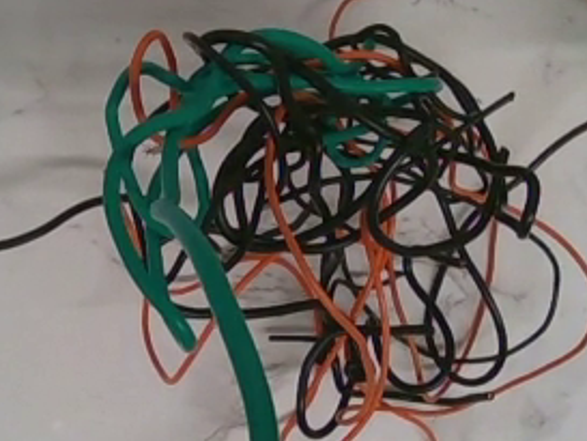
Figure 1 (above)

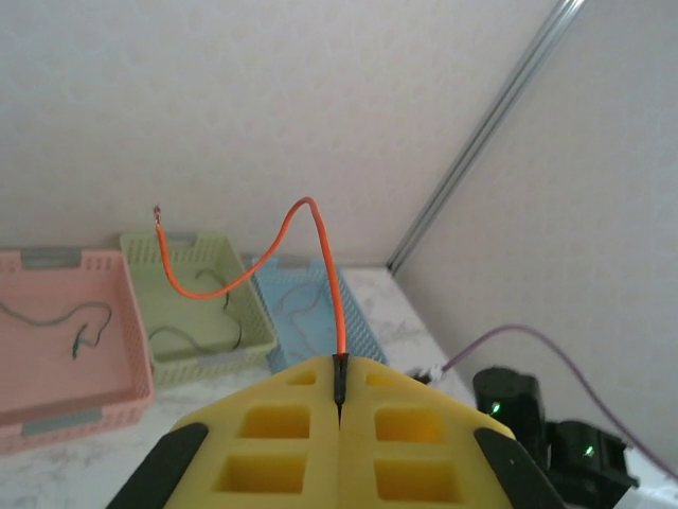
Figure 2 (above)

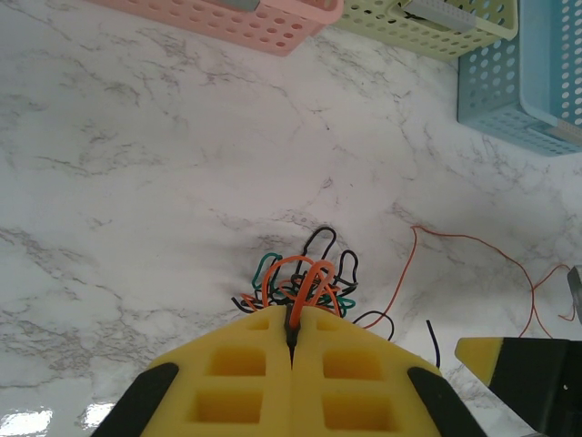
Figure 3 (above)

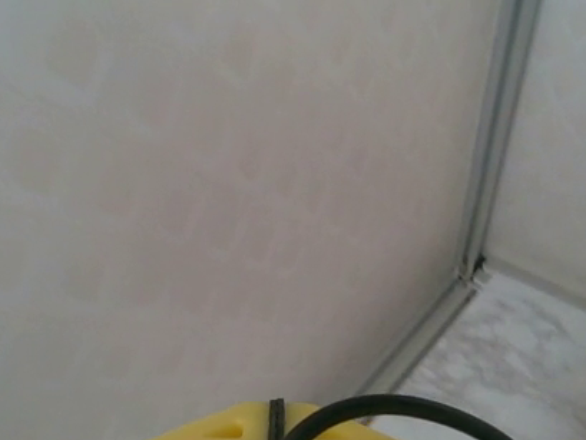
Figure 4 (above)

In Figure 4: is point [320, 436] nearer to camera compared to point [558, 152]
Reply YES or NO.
YES
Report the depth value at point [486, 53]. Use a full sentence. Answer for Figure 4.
The range from the camera to point [486, 53] is 63.0 centimeters.
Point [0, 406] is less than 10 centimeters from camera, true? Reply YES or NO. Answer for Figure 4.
NO
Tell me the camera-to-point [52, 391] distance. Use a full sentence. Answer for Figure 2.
The estimated depth of point [52, 391] from the camera is 58.0 centimeters.
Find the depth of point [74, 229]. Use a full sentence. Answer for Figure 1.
The distance between the lens and point [74, 229] is 25.3 centimeters.
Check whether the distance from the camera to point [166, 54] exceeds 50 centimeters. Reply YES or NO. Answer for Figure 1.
NO
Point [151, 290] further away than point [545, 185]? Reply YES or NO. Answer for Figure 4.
NO
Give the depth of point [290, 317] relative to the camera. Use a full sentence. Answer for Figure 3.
Point [290, 317] is at a depth of 8.4 centimeters.
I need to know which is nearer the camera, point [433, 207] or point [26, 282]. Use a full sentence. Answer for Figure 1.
Comparing how far point [433, 207] and point [26, 282] are from the camera, the nearer is point [26, 282].
